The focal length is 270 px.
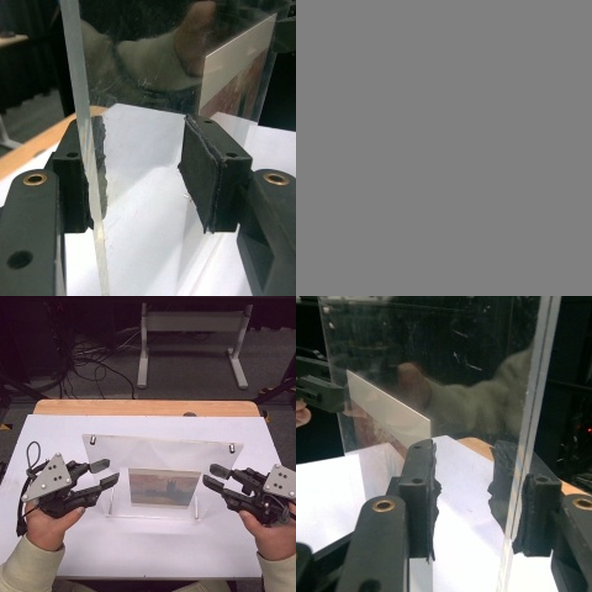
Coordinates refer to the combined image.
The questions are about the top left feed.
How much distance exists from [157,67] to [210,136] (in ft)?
0.110

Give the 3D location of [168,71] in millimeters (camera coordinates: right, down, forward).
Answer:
(8, -33, 115)

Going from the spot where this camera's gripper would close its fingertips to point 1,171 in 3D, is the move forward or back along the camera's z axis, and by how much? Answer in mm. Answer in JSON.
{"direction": "forward", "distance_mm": 398}

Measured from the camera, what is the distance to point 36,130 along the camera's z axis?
6.787 ft

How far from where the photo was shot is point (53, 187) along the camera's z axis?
7.3cm

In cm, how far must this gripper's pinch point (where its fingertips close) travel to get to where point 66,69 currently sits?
155.1

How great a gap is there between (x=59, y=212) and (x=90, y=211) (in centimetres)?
2.5

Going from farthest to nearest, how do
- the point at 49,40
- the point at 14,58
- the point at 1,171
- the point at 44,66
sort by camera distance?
1. the point at 44,66
2. the point at 14,58
3. the point at 49,40
4. the point at 1,171

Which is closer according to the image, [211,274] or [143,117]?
[143,117]

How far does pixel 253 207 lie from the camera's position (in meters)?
0.078

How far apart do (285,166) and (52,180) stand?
45.4 cm

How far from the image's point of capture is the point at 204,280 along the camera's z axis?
11.45 inches

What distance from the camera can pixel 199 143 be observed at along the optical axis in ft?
0.329

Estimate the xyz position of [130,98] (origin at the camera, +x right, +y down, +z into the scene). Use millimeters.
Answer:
(-7, -18, 96)

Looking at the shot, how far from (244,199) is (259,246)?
1.4 cm

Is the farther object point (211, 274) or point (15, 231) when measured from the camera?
point (211, 274)

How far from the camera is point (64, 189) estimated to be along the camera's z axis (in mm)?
86

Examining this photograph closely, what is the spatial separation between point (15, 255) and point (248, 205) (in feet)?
0.207

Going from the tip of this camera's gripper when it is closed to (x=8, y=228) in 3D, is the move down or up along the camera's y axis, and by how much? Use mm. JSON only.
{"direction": "down", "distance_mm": 23}

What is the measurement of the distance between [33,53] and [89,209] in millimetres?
2684

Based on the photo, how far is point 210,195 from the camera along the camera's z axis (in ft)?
0.295

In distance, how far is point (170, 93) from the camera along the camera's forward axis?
0.405 ft

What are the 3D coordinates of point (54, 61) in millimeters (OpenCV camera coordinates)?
(-527, -492, 1471)

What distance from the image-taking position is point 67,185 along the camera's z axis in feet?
0.281

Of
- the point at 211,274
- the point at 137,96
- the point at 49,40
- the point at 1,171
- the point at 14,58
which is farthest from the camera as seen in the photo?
the point at 14,58

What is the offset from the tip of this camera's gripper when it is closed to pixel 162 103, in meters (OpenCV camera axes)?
(0.011, -0.015, 0.011)

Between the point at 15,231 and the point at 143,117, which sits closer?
the point at 15,231
